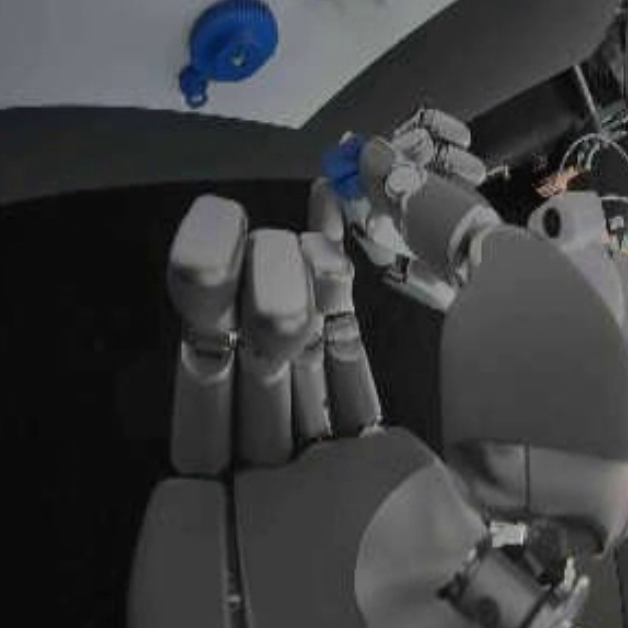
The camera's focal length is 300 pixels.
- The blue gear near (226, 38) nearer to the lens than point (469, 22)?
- Yes
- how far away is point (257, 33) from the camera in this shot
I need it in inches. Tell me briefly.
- From the lens, point (257, 33) is about 6.2 inches away.
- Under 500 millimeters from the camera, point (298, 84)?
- Yes
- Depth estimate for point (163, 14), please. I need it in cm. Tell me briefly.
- Looking through the camera, point (163, 14) is about 12.8 centimeters away.
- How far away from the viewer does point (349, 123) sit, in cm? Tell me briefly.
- The camera is separated from point (349, 123) by 39.2 centimeters.
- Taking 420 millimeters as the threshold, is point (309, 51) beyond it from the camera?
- No
